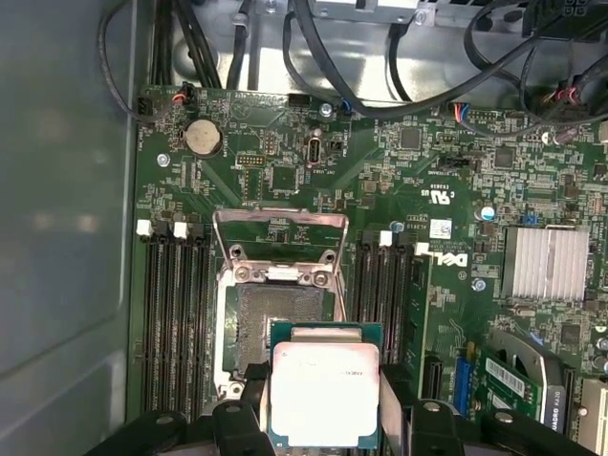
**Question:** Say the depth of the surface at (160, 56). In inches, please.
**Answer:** Estimated at 9.4 in.

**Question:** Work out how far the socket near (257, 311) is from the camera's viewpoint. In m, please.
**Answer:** About 0.228 m.

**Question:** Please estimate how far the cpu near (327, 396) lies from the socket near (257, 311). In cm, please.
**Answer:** Roughly 9.3 cm in a straight line.

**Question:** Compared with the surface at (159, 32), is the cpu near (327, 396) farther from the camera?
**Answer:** Nope

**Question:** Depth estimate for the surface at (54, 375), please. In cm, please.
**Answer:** The depth is 16.3 cm.

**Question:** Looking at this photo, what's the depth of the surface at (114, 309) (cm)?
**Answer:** It's about 21.6 cm away.

